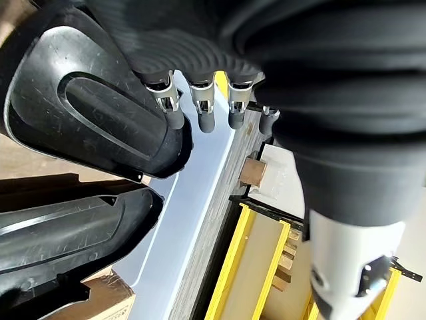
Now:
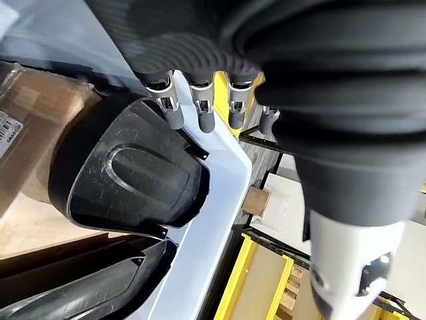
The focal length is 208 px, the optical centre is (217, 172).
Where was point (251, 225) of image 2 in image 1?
[249, 195]
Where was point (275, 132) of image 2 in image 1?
on the gripper
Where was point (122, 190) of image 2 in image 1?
[85, 128]
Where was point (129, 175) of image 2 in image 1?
[91, 112]
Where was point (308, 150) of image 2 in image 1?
on the gripper
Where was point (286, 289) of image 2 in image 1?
[284, 251]
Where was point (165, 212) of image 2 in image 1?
[144, 162]
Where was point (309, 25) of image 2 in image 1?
on the gripper
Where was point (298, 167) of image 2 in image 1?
on the gripper
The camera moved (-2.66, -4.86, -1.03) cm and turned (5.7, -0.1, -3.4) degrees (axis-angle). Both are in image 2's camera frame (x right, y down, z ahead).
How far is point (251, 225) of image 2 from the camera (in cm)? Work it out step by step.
In image 1: (249, 195)
Lens distortion: small
Without the rotation = (249, 195) rotated by (-5.7, 0.1, 3.4) degrees = (248, 218)
Parallax in y = 218 - 225 = -7 px, too small to triangulate
Depth: about 153.9 cm
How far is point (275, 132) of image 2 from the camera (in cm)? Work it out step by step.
In image 1: it moves with the camera, so can't triangulate
Depth: about 7.2 cm
